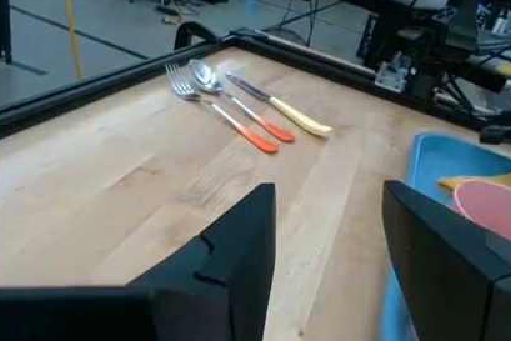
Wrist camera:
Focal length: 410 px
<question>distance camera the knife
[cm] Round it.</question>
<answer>approximately 55 centimetres</answer>
